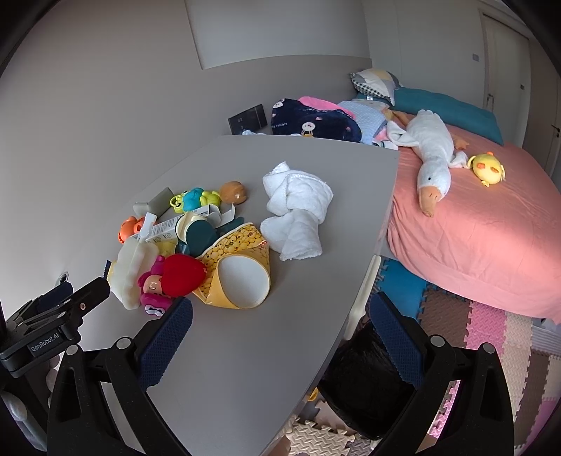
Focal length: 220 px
Depth to the red-hatted pink doll @ (172, 277), please. Answer in cm.
=> The camera is 18.1 centimetres from the red-hatted pink doll @ (172, 277).
Need depth of the spot at (153, 90) from the camera. Answer in cm.
=> 35.0 centimetres.
farther from camera: the spot at (187, 132) than the rolled white towel @ (298, 214)?
=> yep
Can you tell how far the spot at (244, 307) is from the camera? Answer in cm.
=> 18.1 centimetres.
Report the point-to-point distance between the crushed yellow paper cup @ (242, 274) and the rolled white towel @ (298, 214). Answer in cm.
=> About 8.0 centimetres apart.
Let me know whether the grey tabletop @ (245, 351) is farther from the camera than 10 centimetres.
=> yep
